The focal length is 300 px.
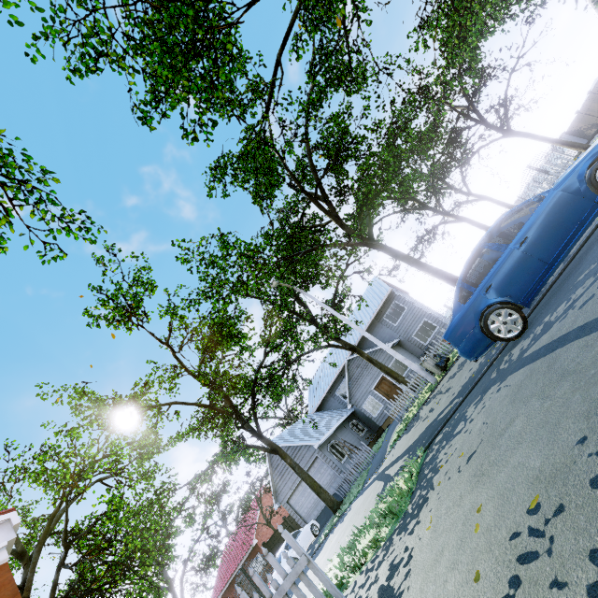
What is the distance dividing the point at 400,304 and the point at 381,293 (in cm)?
197

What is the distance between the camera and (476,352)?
18.0 feet

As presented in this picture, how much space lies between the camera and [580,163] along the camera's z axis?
479cm

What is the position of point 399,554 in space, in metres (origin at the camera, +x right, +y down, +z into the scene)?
(1.16, 2.96, 3.46)

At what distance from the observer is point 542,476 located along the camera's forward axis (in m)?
1.87

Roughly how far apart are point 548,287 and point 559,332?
9.99 feet

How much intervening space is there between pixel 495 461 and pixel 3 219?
8248 mm

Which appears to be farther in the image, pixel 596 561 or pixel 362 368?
pixel 362 368

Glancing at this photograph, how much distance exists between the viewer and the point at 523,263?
16.6 ft

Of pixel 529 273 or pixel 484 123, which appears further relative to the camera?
pixel 484 123

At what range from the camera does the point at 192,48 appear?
197 inches

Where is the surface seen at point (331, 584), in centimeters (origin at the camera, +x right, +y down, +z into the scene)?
(34, 305, 319)

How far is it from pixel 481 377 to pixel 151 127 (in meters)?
8.88

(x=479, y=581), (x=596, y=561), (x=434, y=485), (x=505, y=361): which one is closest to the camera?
(x=596, y=561)

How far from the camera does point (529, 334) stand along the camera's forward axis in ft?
14.9

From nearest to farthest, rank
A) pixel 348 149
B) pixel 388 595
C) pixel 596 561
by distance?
pixel 596 561 < pixel 388 595 < pixel 348 149

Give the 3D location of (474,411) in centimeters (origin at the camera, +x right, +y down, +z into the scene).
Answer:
(267, 172, 456)

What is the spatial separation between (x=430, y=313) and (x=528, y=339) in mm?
24501

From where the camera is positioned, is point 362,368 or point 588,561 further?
point 362,368

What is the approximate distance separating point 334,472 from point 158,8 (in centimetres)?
2535

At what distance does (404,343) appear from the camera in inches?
1063

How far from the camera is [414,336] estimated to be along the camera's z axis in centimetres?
2662

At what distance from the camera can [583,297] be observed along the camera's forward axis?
10.9 feet
